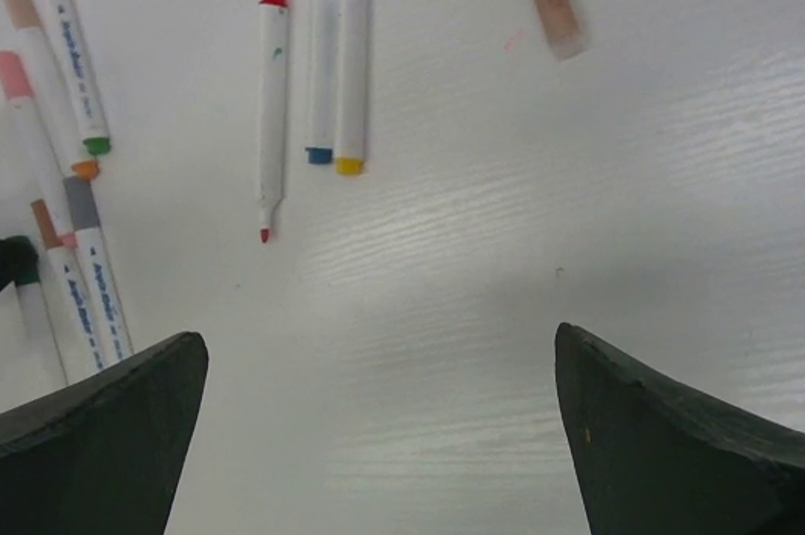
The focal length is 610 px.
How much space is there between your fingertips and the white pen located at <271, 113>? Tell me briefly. Around 6.3 inches, I'd say.
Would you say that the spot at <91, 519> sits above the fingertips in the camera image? No.
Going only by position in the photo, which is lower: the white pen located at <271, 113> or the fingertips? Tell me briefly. The fingertips are lower in the photo.
